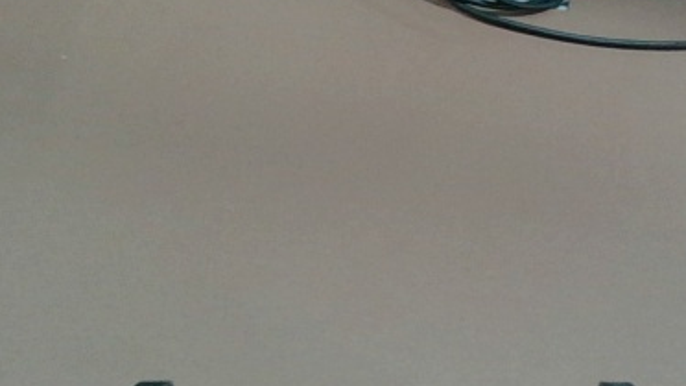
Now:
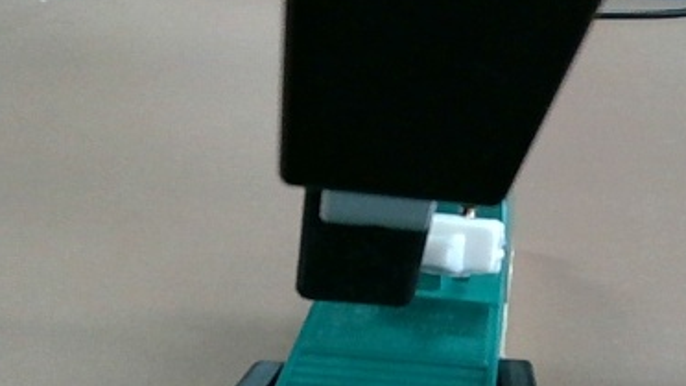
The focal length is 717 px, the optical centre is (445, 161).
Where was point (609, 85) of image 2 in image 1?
[633, 201]
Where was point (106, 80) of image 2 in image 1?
[174, 178]
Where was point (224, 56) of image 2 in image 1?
[275, 128]
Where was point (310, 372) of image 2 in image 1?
out of view
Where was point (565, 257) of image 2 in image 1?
out of view
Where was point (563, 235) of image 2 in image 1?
out of view
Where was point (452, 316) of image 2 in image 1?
out of view
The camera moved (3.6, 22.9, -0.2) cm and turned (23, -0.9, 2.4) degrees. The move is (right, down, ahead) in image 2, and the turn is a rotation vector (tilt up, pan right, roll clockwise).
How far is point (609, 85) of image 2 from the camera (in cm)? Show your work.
Match in image 1: (633, 201)
Lens distortion: small
With the camera's turn undone = (633, 201) rotated by (-23, 0.9, -2.4) degrees = (675, 505)
Shift in y = 505 - 85 = 420 px
Pixels from centre = 505 - 161 = 344 px
Depth = (focal length × move down - pixels from centre × move ahead) / shift = (717 × 22.9 - 344 × (-0.2)) / 420 = (16419.3 - (-68.8)) / 420 = 16488.1 / 420 = 39.3 cm
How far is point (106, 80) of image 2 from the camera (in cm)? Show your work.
Match in image 1: (174, 178)
Lens distortion: small
With the camera's turn undone = (174, 178) rotated by (-23, 0.9, -2.4) degrees = (168, 497)
Shift in y = 497 - 80 = 417 px
Pixels from centre = 497 - 161 = 336 px
Depth = (focal length × move down - pixels from centre × move ahead) / shift = (717 × 22.9 - 336 × (-0.2)) / 417 = (16419.3 - (-67.2)) / 417 = 16486.5 / 417 = 39.5 cm
